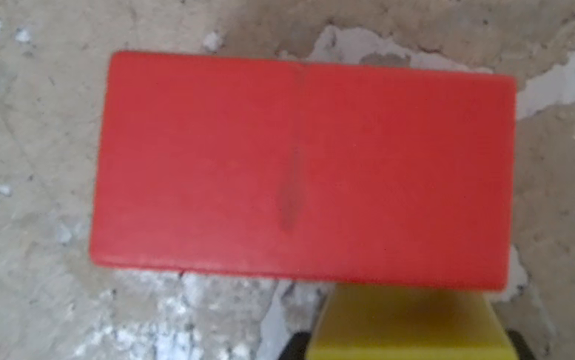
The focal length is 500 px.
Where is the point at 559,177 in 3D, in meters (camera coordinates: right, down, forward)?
(0.055, 0.000, 0.094)

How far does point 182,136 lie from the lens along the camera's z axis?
0.255ft

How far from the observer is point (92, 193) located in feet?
0.376

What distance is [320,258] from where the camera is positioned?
0.075 meters

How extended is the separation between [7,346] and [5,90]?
47 millimetres

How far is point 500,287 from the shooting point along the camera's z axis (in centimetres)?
7.0

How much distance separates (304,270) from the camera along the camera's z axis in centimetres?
7.6

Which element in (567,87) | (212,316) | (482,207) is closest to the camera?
(482,207)

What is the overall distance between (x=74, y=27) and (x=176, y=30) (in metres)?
0.021

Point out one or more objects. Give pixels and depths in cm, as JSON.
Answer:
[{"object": "red block", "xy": [303, 167], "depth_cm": 7.4}]

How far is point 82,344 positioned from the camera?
0.386 ft

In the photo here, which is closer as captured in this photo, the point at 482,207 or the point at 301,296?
the point at 482,207

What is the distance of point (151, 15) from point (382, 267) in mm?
70

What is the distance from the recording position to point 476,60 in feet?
0.311

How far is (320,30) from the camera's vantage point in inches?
3.99

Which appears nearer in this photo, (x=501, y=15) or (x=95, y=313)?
(x=501, y=15)

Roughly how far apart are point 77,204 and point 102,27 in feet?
0.111

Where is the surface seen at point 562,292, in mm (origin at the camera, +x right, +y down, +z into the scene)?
(55, 21, 96)
